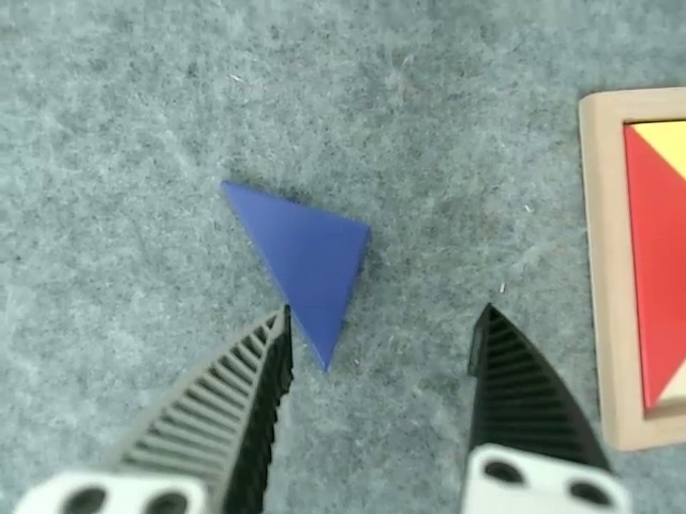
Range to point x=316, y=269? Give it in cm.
I'd estimate 14.9 centimeters.
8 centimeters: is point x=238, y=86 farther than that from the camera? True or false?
True.
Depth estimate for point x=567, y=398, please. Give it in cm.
I'd estimate 9.3 centimeters.
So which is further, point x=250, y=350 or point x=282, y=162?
Point x=282, y=162 is deeper.
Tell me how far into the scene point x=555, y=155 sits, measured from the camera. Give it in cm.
17.0 centimeters, roughly.
